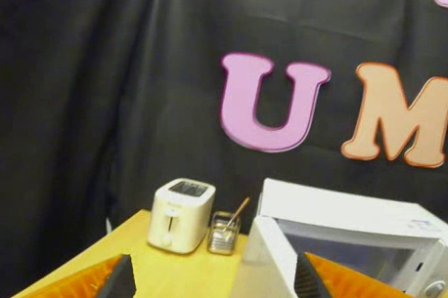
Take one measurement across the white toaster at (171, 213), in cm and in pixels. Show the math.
Physical span ≈ 13.4 cm
Edges: (151, 210), (208, 220)
Span in pixels = √((208 - 151)² + (220 - 210)²) = 58 px
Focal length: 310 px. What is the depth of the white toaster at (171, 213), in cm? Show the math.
Distance = focal length · physical span / span in pixels = 310 · 13.4 / 58 = 71.6 cm
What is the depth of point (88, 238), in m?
0.88
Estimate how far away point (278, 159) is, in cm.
87.4
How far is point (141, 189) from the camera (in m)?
0.95
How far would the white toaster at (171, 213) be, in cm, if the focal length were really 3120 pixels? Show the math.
Distance = focal length · physical span / span in pixels = 3120 · 13.4 / 58 = 720.8 cm
